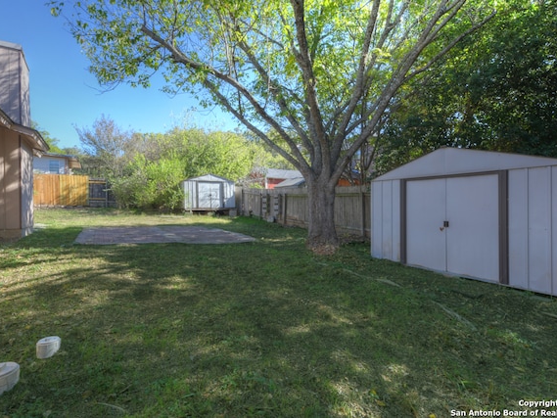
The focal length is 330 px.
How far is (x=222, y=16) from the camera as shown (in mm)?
6641

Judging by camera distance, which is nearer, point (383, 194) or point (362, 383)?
point (362, 383)

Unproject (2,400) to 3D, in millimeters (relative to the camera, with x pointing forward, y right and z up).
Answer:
(1914, -1629, -1132)

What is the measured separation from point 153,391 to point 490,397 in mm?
2164

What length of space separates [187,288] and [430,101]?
321 inches

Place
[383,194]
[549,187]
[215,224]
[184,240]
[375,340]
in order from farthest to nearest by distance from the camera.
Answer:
[215,224], [184,240], [383,194], [549,187], [375,340]

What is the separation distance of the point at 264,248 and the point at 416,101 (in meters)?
6.14

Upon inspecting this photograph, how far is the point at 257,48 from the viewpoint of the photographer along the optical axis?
7.82 metres

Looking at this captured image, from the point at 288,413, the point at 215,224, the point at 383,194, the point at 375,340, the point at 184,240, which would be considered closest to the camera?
the point at 288,413

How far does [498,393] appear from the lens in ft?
7.33

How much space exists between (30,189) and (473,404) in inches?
433

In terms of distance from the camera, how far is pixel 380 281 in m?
4.72

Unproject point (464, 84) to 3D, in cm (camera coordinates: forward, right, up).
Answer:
(801, 443, 296)

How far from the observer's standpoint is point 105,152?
27666 millimetres

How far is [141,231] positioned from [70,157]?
685 inches

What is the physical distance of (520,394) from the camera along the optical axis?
87.8 inches

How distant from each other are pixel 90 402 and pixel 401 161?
994 centimetres

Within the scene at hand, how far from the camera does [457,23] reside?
27.7 feet

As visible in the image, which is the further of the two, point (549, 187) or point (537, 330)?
point (549, 187)

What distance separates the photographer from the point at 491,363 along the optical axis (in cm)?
265

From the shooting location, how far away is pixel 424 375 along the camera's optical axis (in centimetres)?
241

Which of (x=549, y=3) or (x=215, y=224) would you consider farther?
(x=215, y=224)

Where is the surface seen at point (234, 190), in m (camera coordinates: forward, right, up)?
(18.29, -2.45, 1.03)
